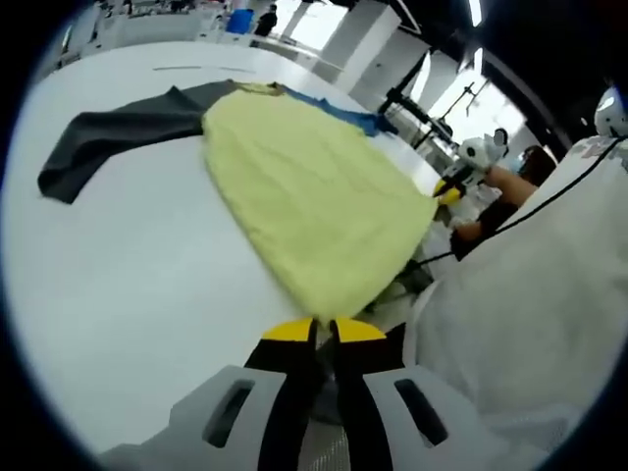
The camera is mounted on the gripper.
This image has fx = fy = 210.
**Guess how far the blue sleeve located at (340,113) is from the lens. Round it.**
46 cm

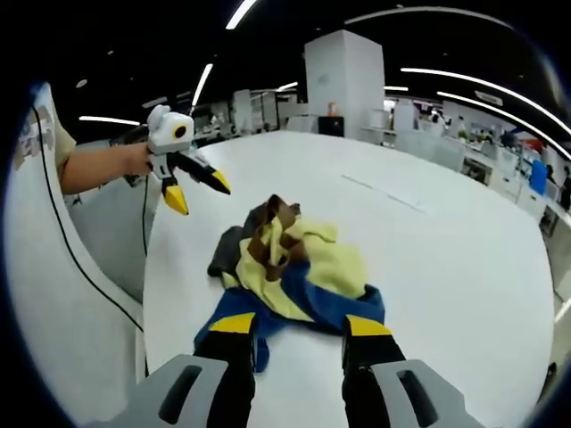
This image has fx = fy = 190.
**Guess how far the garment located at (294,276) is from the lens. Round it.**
20 cm

